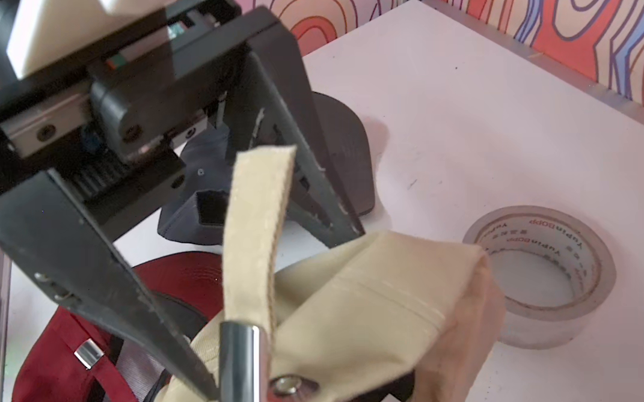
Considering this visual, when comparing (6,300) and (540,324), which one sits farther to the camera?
(6,300)

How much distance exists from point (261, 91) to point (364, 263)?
7.1 centimetres

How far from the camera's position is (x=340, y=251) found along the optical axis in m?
0.160

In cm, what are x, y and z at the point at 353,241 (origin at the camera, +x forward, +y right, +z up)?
(16.0, 1.1, -1.5)

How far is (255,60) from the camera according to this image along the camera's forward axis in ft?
0.495

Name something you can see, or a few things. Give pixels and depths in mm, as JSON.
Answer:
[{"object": "strap", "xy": [257, 220], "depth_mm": 90}, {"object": "buckle", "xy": [242, 377], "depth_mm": 86}]

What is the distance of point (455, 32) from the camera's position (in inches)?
24.89

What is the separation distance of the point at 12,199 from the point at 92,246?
2.4 cm

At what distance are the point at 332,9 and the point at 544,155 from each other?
40.0cm

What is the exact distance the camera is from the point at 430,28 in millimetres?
650

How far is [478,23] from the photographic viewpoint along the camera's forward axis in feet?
2.128

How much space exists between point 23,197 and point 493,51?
0.598 metres

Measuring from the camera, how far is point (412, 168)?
1.586 ft

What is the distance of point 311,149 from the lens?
0.512 ft

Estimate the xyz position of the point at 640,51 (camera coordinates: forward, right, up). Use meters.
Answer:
(0.485, 0.313, 0.135)

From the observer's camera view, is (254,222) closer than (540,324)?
Yes

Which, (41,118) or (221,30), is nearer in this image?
(41,118)

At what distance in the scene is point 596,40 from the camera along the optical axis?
0.520m
